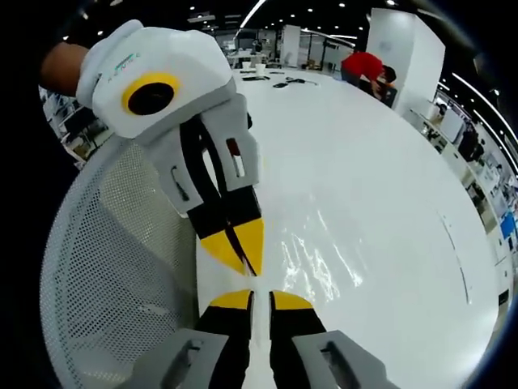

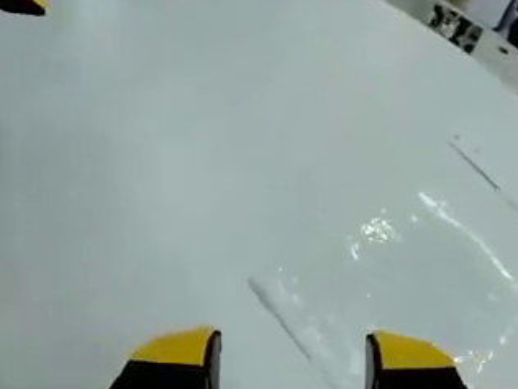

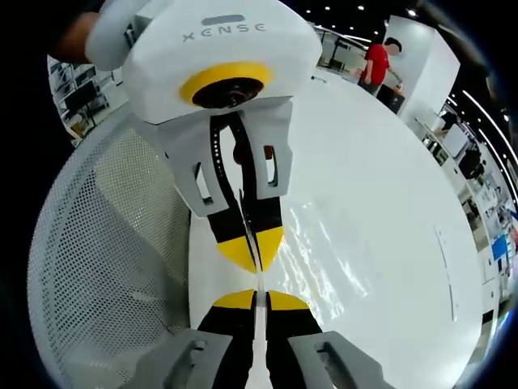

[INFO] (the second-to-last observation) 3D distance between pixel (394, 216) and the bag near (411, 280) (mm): 68
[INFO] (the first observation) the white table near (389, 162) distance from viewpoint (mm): 362
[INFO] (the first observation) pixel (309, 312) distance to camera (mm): 75
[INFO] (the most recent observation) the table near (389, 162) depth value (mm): 379
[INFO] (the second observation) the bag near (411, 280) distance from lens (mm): 254
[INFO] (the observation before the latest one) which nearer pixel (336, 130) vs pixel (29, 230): pixel (29, 230)
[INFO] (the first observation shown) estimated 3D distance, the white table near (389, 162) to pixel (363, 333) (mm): 426
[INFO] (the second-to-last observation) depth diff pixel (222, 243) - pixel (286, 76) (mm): -193
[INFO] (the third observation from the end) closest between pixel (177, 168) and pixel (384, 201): pixel (177, 168)
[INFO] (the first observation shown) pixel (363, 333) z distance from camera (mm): 146
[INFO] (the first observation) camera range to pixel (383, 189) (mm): 296
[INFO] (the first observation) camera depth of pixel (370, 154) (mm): 372
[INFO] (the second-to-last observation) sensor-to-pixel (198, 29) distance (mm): 482
